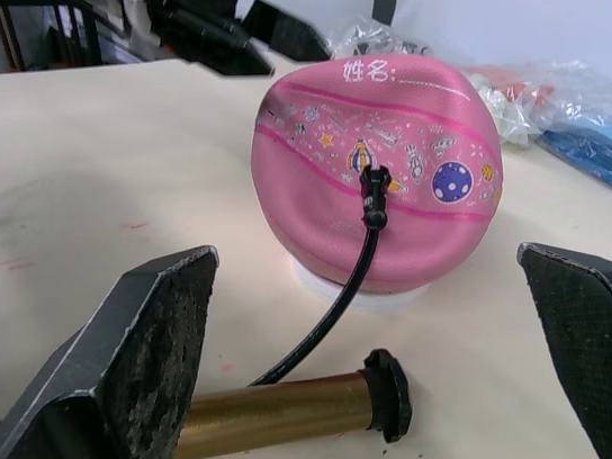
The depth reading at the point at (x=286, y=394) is 20.2 centimeters.
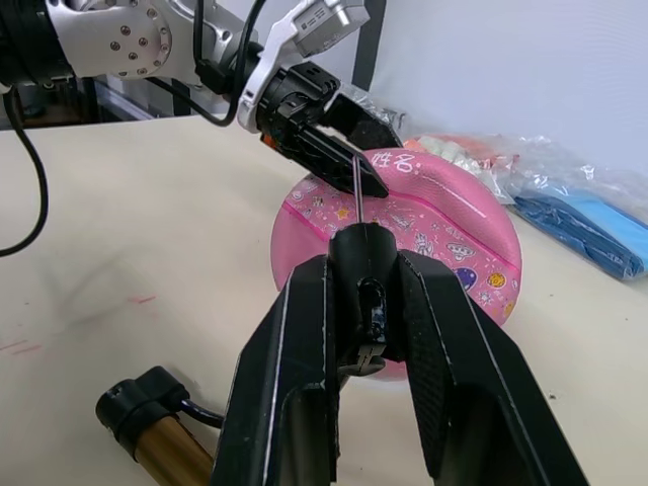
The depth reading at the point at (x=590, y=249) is 50.7 centimeters.
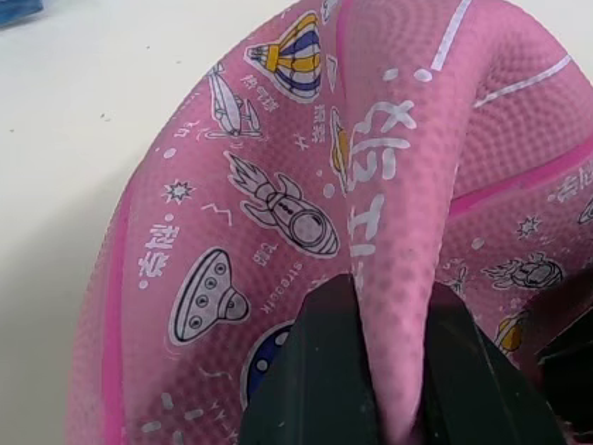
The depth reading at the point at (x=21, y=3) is 38.3 centimeters.
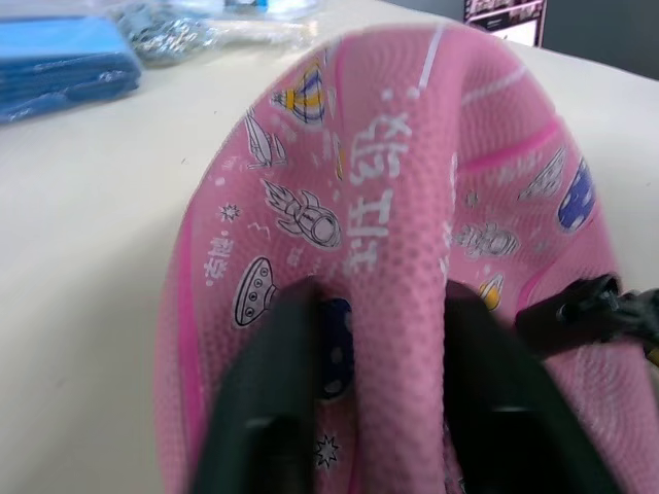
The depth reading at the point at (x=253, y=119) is 11.7 centimeters.
